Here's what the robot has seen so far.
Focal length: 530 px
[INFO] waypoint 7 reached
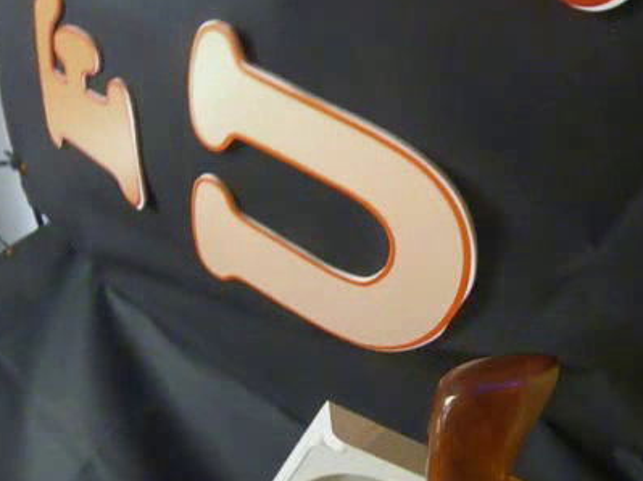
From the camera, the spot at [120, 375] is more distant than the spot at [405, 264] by 488 mm.
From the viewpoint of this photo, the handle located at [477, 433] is 97 mm away.
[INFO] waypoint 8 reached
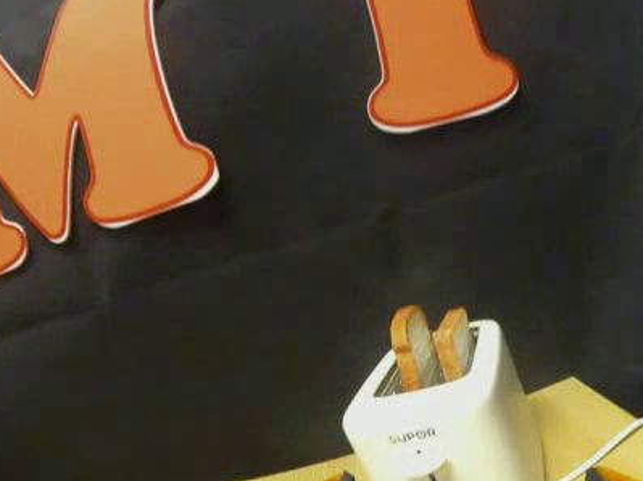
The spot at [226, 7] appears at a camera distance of 465 mm.
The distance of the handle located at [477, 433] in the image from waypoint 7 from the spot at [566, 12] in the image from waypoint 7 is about 260 mm.
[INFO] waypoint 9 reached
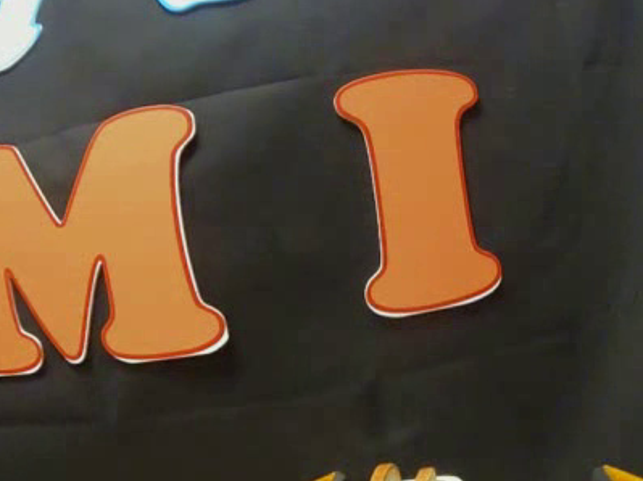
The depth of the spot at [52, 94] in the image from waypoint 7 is 620 mm.
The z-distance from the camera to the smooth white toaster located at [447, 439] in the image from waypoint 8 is 313 mm.
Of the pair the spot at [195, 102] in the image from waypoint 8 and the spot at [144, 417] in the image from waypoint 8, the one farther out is the spot at [144, 417] in the image from waypoint 8.
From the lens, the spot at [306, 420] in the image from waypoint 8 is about 557 mm away.
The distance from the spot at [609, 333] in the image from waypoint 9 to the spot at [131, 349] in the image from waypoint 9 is 566 mm.
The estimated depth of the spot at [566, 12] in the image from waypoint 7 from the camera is 237 mm.
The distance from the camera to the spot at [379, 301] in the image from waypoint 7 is 453 mm.
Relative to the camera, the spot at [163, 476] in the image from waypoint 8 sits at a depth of 575 mm.
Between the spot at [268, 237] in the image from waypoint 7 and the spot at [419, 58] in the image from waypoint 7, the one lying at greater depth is the spot at [268, 237] in the image from waypoint 7.
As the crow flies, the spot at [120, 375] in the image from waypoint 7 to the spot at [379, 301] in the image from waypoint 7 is 666 mm.
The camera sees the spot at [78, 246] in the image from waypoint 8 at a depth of 500 mm.
